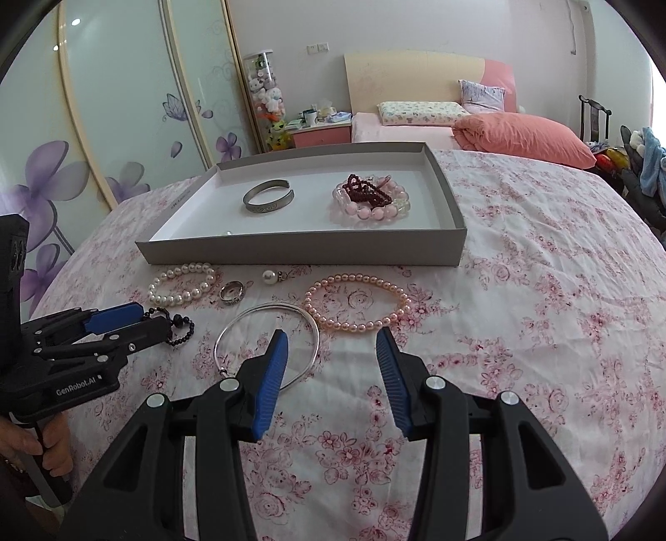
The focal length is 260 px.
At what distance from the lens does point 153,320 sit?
14.3cm

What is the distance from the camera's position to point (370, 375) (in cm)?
13.5

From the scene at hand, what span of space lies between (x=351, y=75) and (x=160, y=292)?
2.13 m

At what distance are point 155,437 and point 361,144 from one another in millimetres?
360

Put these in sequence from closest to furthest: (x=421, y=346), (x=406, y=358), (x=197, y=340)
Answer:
(x=406, y=358) < (x=421, y=346) < (x=197, y=340)

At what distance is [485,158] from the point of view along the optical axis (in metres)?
0.33

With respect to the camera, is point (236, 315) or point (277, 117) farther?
point (277, 117)

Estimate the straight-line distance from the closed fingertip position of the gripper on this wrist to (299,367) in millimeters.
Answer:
34

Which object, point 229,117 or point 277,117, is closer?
point 229,117

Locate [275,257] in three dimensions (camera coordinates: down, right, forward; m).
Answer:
(-0.010, -0.046, 0.204)

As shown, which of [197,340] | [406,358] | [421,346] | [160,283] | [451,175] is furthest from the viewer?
[451,175]

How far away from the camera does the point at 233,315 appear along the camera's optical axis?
0.18m

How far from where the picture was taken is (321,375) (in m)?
0.14

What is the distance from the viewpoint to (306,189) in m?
0.30

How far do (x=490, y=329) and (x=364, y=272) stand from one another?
10.0cm

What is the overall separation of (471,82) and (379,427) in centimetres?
231.5

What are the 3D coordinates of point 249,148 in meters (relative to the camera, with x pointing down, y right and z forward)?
(-1.049, -0.718, 1.953)

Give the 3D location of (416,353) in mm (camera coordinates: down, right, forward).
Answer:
(48, 49, 140)

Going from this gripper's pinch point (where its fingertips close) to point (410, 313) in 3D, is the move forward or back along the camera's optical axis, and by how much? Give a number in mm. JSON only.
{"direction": "forward", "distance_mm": 32}

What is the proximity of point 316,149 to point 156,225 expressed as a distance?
23.8cm

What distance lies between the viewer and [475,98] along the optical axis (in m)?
1.46

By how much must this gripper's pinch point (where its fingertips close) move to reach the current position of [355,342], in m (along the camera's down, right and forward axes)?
(0.008, 0.013, 0.023)

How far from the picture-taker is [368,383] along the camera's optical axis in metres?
0.13

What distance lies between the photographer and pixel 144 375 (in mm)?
148

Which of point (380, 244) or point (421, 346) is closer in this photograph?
point (421, 346)

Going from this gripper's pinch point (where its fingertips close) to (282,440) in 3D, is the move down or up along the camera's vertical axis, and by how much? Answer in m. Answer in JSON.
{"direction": "down", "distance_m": 0.054}

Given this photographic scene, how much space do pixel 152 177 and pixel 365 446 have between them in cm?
138.5
